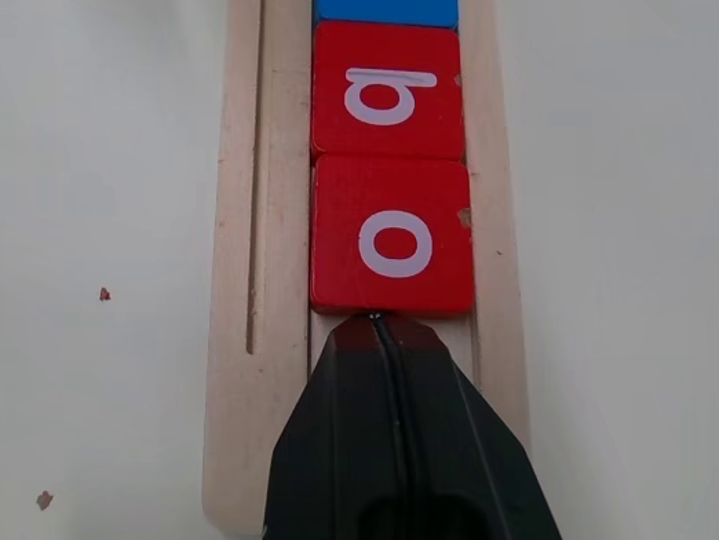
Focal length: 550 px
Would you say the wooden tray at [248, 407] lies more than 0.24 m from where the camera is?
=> nope
